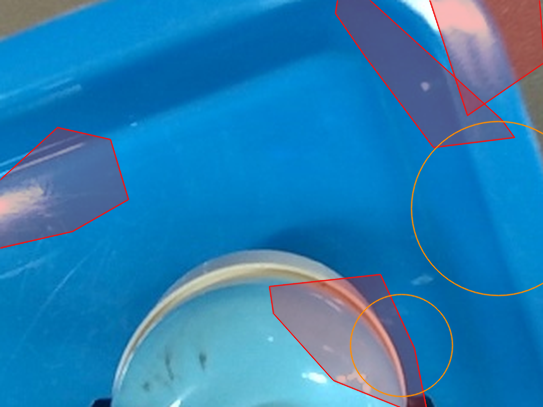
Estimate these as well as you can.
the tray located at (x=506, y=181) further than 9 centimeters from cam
yes
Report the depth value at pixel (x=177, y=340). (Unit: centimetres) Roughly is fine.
13
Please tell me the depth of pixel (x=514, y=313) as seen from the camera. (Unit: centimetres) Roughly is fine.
15
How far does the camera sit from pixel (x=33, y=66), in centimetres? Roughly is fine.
14
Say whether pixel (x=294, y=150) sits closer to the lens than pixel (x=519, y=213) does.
no
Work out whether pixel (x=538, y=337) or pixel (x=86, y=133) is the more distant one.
pixel (x=86, y=133)
